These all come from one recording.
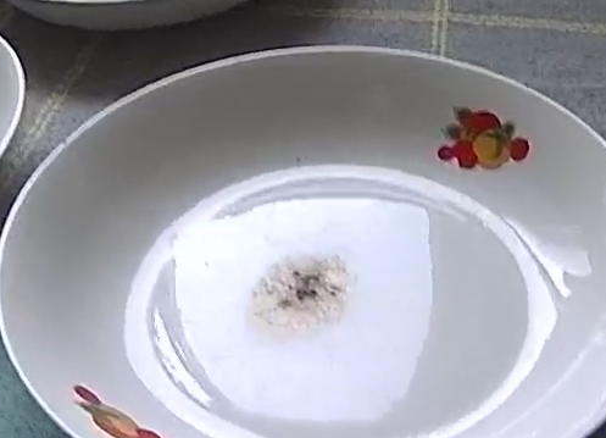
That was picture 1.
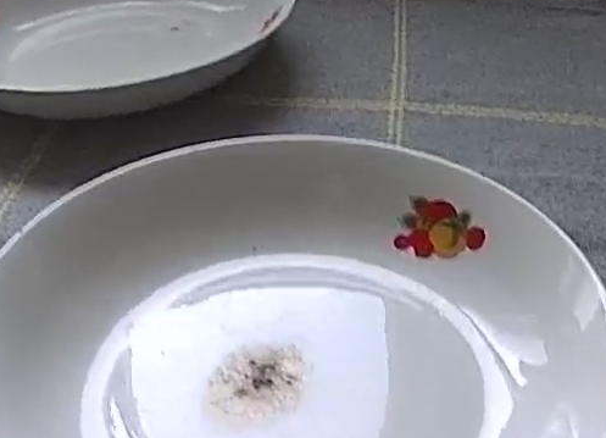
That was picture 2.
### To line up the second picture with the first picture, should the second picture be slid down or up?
up

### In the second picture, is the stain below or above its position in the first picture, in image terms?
below

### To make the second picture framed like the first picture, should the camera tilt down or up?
down

